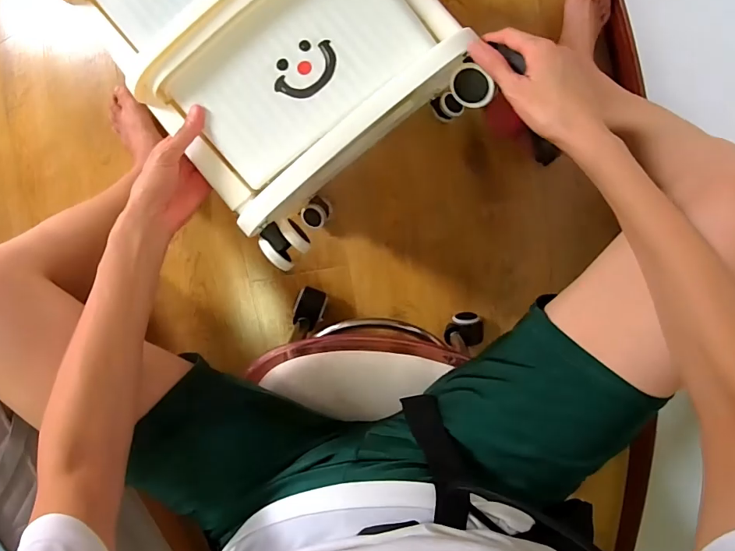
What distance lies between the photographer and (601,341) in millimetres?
363

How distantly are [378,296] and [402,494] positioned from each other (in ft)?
1.472

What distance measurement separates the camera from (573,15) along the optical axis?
0.580 m

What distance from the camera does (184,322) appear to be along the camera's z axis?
0.815 meters

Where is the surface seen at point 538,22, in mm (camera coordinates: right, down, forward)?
(287, -416, 675)

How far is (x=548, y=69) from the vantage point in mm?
322

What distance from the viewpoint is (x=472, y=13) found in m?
0.674

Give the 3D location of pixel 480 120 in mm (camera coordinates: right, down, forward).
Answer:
(177, -241, 703)

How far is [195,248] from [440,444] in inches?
22.09

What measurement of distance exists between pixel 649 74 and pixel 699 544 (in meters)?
0.659

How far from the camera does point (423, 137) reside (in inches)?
28.30

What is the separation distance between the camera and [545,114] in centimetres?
32.5

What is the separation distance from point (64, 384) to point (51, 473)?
0.249ft

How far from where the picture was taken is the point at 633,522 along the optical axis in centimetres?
79.4

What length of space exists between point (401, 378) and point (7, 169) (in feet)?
2.853

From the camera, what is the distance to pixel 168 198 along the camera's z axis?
41.7cm

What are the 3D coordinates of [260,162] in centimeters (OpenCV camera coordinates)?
(-9.7, -10.4, 42.3)

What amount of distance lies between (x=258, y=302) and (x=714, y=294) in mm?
680
